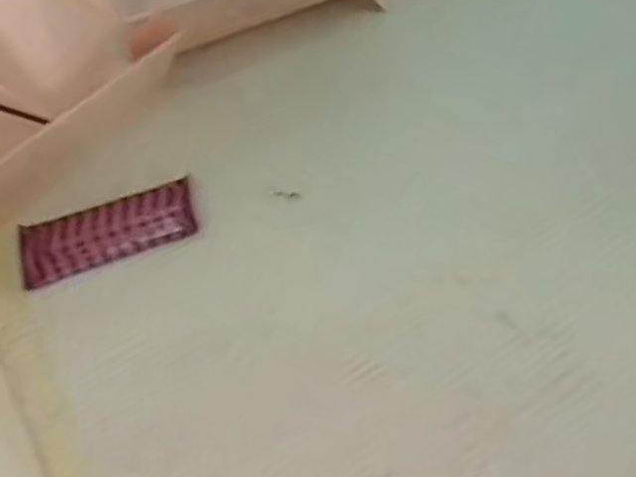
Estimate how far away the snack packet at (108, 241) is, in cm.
40.3
